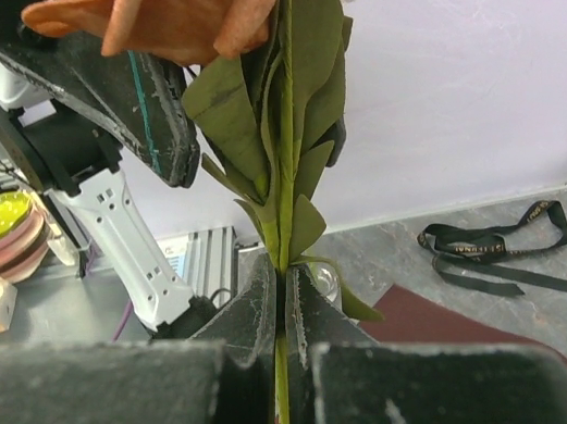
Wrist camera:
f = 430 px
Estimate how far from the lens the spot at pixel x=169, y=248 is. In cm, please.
Its depth is about 85.1 cm.
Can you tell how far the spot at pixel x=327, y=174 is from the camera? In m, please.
Approximately 0.811 m.
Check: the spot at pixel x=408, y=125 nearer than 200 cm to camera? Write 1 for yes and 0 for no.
1
